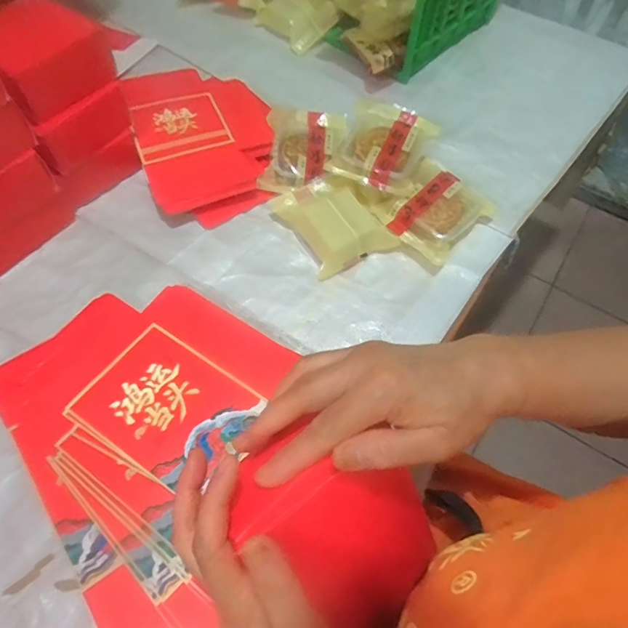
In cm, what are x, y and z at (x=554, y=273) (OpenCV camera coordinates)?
(68.0, -11.4, 135.6)

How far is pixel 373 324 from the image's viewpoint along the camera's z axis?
1.731 ft

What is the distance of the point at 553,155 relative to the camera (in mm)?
676

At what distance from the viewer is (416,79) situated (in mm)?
761

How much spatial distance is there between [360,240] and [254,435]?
32.0 cm

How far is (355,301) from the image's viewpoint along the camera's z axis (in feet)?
1.77

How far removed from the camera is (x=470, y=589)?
0.24 m

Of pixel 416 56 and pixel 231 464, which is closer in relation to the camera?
pixel 231 464

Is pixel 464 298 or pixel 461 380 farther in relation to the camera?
pixel 464 298

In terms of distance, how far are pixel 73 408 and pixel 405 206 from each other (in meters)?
0.42

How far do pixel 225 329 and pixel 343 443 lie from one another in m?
0.27

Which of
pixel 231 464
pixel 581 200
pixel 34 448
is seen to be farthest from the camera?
pixel 581 200

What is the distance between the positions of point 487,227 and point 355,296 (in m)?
0.20

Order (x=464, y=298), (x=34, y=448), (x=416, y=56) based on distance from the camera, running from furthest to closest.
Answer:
(x=416, y=56)
(x=464, y=298)
(x=34, y=448)

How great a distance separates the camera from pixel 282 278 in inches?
22.11

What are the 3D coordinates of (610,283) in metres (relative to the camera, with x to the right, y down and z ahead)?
(0.829, -0.084, 1.344)

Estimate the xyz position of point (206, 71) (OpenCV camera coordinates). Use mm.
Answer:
(-169, -382, 757)

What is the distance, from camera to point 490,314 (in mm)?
1279

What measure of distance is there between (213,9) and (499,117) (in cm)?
50.8

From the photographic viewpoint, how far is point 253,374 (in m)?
0.48

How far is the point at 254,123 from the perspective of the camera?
0.64 m

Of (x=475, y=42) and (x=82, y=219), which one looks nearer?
(x=82, y=219)

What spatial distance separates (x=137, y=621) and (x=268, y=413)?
0.23 m
